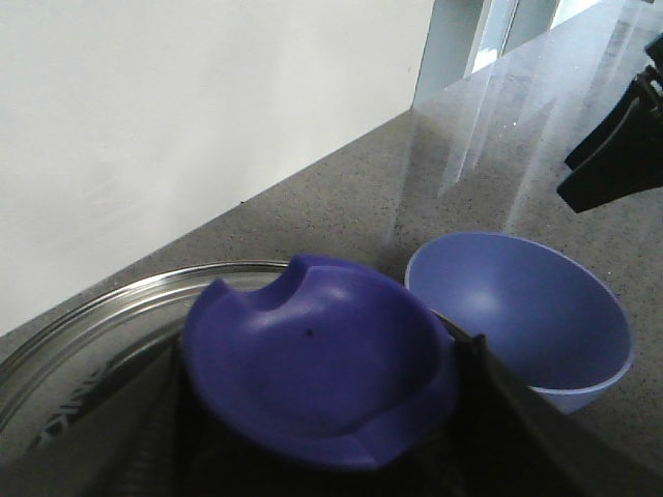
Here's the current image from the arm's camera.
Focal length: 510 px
Input: The spot at pixel <365, 391> and the spot at pixel <186, 200>: which is further from the camera?
Output: spot at pixel <186, 200>
Input: Could you check which is nearer to the camera, the spot at pixel <3, 289> or the spot at pixel <377, 27>?
Output: spot at pixel <3, 289>
Input: distance from camera to the spot at pixel <153, 250> (metres)? Number only.
Output: 0.434
